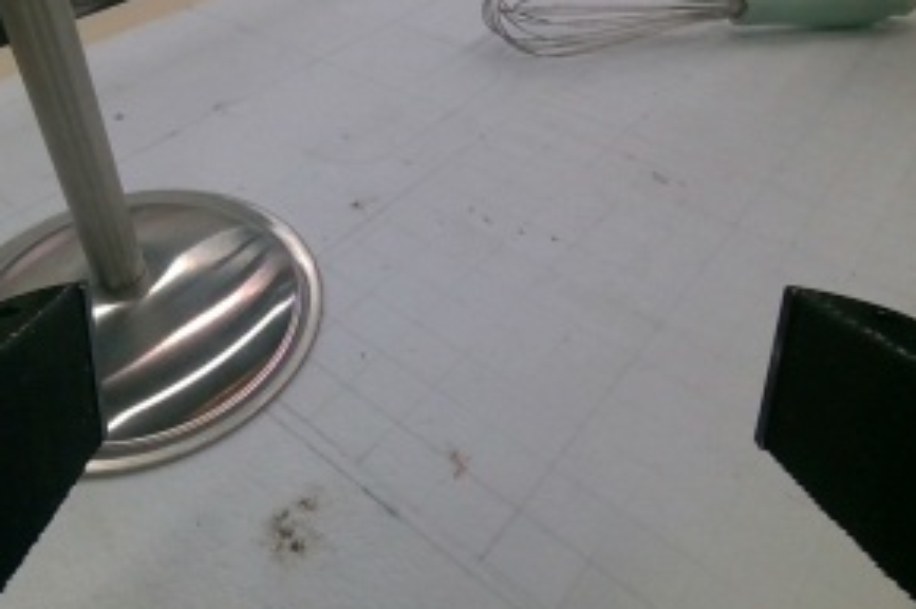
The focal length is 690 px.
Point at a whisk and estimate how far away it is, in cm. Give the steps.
Location: (670, 4)
Edge pixels: (483, 6), (914, 6)
Span in the image = 914 − 483 = 431 px
Physical span ≈ 27.6 cm
Depth = focal length × physical span ÷ span in the image = 690 × 27.6 ÷ 431 = 44.2 cm
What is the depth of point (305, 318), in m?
0.26
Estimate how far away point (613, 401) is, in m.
0.24
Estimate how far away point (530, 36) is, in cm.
44.3
